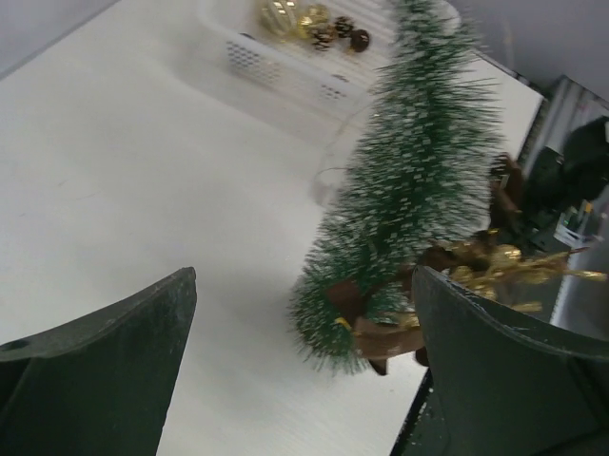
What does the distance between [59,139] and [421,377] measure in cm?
57.7

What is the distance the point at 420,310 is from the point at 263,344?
344 millimetres

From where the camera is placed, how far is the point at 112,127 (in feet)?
1.720

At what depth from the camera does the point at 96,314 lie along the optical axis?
9.6cm

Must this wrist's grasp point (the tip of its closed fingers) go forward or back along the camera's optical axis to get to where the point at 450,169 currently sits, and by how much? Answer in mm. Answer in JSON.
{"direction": "forward", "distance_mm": 48}

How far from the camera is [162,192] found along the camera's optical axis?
1.644 ft

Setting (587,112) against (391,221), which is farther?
(587,112)

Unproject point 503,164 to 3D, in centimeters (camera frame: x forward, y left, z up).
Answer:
(21.5, -11.4, 3.8)

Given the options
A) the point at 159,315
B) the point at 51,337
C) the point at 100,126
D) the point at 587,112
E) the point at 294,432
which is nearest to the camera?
the point at 51,337

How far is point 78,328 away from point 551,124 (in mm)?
816

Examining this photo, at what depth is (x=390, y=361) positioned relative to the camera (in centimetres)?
47.0

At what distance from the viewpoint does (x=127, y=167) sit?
506 millimetres

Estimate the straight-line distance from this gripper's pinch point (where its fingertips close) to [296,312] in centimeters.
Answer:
33.4

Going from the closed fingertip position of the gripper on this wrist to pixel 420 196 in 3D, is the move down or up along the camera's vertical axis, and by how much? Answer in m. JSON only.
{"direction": "up", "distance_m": 0.037}

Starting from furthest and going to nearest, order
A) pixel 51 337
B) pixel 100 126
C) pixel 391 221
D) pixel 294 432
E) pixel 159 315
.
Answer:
pixel 100 126 > pixel 294 432 > pixel 391 221 > pixel 159 315 > pixel 51 337

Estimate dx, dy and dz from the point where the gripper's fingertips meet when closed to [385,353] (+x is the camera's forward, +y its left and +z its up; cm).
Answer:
(6.5, -4.7, -5.3)

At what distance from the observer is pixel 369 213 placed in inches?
9.08

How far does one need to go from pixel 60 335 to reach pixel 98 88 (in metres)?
0.578

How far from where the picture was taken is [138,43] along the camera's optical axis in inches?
23.17

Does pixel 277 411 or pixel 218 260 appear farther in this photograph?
pixel 218 260

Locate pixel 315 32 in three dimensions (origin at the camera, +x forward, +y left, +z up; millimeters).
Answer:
(617, -12, 331)

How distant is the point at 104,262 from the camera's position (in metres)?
0.454

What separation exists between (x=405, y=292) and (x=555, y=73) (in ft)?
2.505

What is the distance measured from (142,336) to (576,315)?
2.078 feet

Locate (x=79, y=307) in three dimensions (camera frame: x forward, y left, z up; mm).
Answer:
(430, 266, -89)

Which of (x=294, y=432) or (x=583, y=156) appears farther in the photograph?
(x=583, y=156)

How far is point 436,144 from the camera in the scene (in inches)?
7.66
